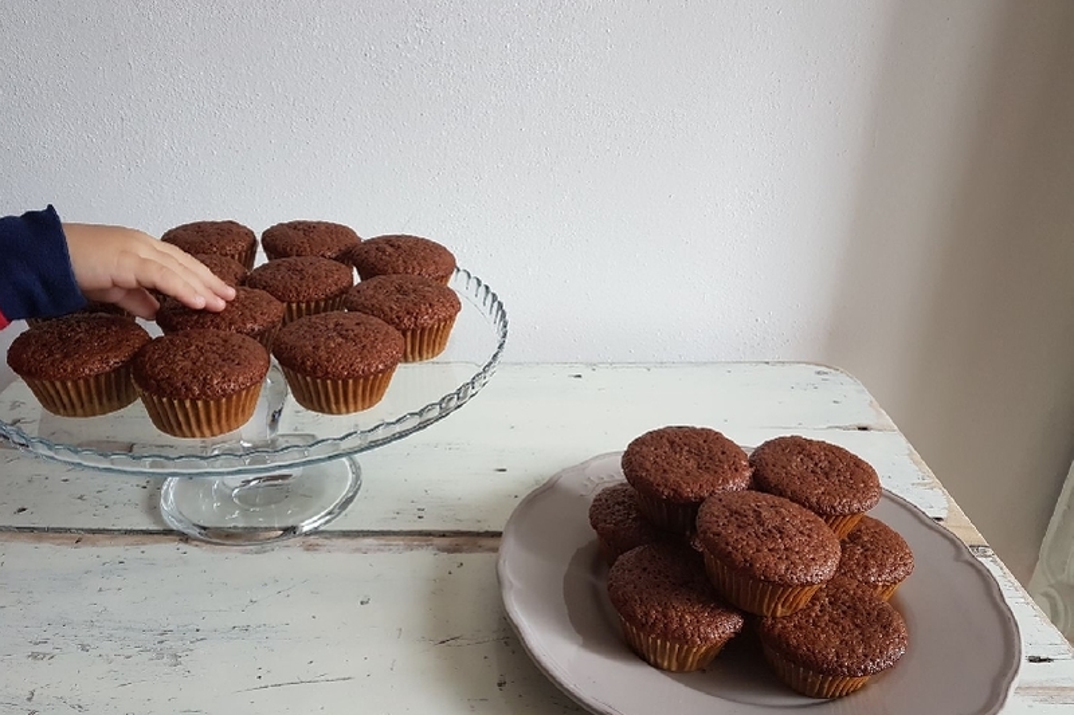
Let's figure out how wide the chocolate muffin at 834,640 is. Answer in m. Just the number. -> 0.068
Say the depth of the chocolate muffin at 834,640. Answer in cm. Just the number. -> 66.5
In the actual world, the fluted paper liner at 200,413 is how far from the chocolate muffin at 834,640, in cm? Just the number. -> 35.0
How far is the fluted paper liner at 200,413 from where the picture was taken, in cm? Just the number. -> 76.1
